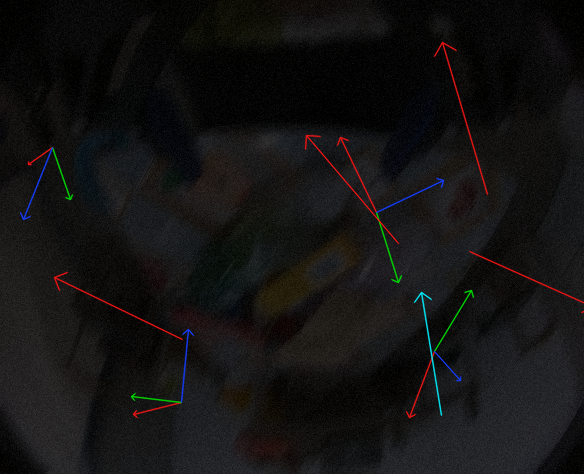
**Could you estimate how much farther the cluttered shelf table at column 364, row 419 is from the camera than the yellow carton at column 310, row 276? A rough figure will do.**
0.43 m

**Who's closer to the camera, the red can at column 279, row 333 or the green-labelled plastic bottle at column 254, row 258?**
The green-labelled plastic bottle

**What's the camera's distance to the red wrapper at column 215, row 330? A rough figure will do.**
0.36 m

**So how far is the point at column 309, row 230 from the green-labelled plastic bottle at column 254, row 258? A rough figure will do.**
0.06 m

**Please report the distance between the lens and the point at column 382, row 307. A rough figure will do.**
0.27 m

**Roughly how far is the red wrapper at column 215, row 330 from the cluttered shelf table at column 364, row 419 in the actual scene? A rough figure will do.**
0.75 m

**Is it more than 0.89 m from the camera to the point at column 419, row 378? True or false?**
True

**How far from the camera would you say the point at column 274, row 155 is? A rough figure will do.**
0.20 m

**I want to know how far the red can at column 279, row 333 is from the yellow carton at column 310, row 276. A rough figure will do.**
0.12 m

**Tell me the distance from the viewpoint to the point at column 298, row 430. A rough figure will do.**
0.62 m

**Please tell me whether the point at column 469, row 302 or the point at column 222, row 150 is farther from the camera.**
The point at column 469, row 302

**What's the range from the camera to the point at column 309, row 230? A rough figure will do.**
0.19 m

